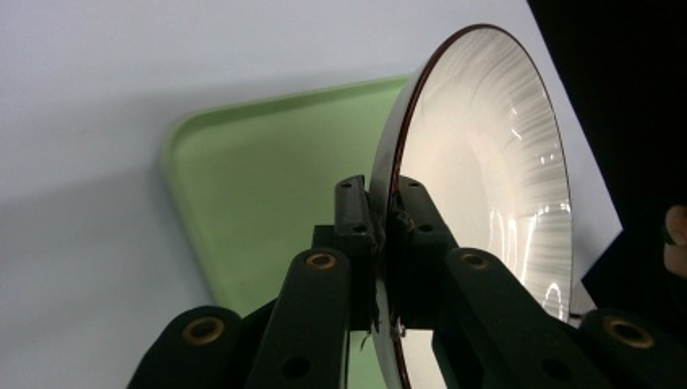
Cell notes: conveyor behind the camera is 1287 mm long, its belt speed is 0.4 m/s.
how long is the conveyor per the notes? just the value 1287 mm
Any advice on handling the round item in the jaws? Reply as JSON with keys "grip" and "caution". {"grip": "hold the rim firmly but gently", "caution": "may be breakable, so avoid knocks and set it down slowly"}
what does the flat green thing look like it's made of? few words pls Probably plastic
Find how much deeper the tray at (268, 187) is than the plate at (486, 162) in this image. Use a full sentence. Along the depth axis, the tray at (268, 187) lies beyond the plate at (486, 162) by 4.0 cm.
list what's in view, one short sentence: A dark gripper, a shiny white dish with a dark rim, a green tray, a pale work surface and part of a hand at the right edge.
